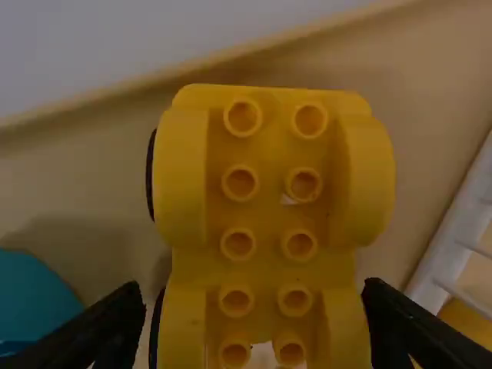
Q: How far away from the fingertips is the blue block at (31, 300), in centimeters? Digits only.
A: 6
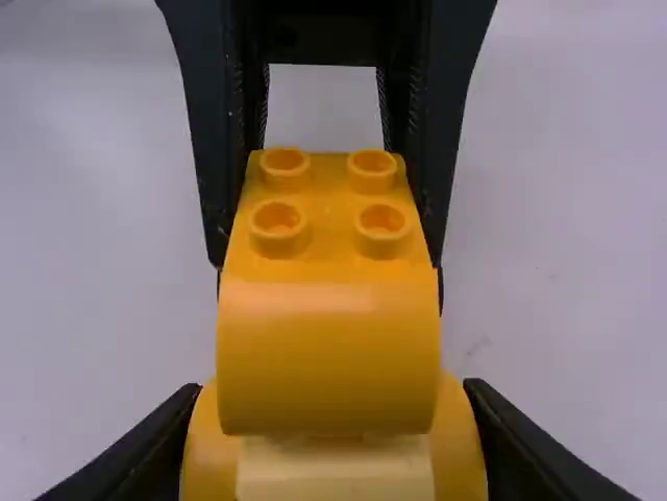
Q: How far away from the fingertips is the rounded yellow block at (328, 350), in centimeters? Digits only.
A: 4
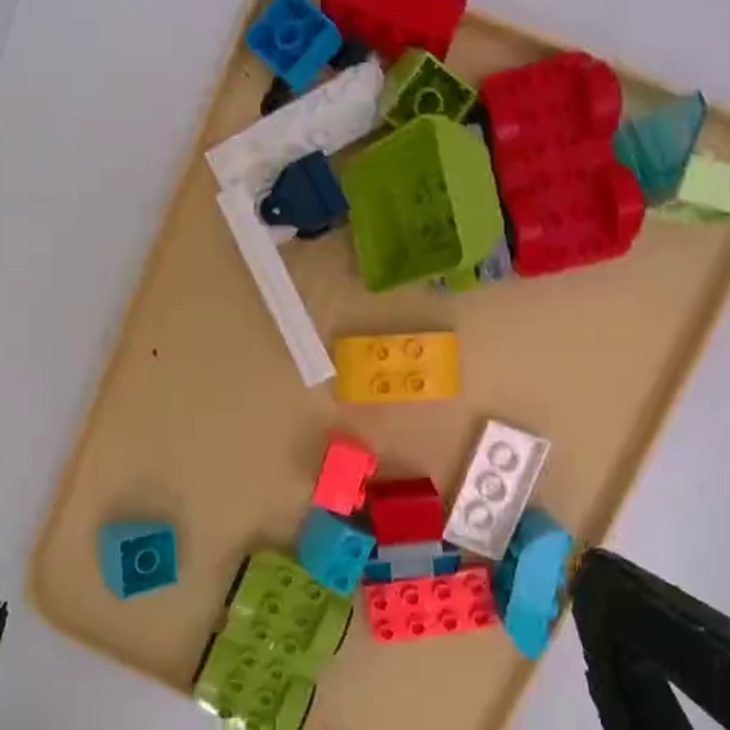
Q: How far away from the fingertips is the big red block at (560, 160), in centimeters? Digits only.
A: 24
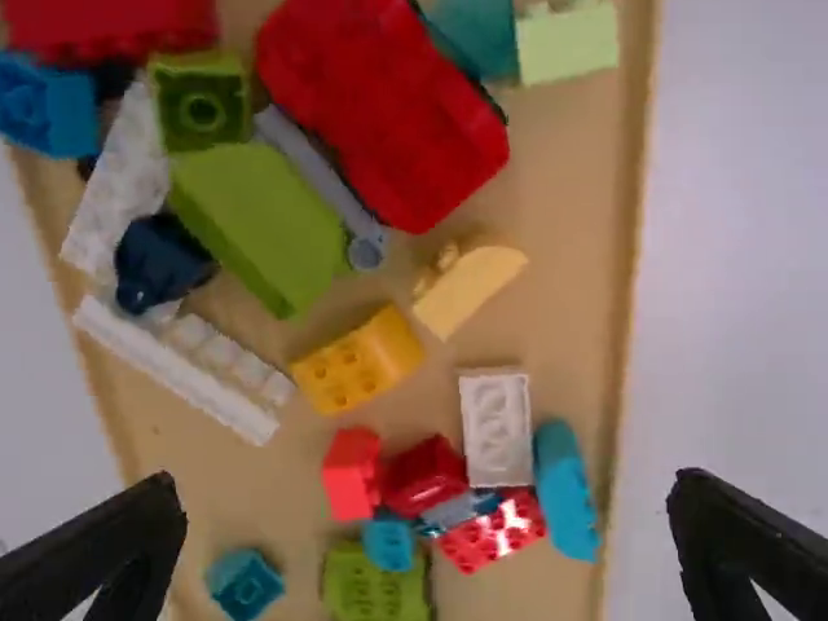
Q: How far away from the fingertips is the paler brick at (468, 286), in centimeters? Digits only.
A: 11
